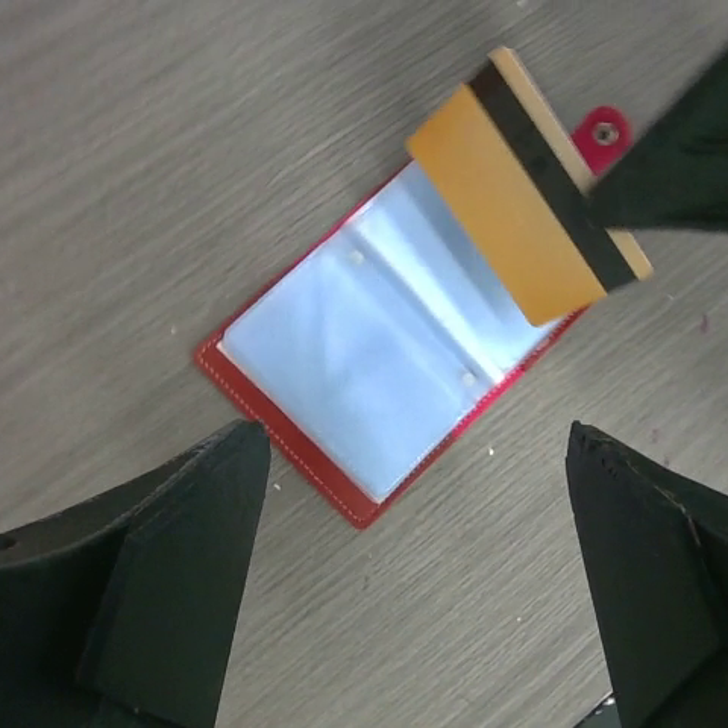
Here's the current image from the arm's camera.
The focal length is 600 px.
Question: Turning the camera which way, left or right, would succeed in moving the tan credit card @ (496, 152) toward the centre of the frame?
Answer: right

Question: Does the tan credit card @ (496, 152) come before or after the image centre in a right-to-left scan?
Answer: before

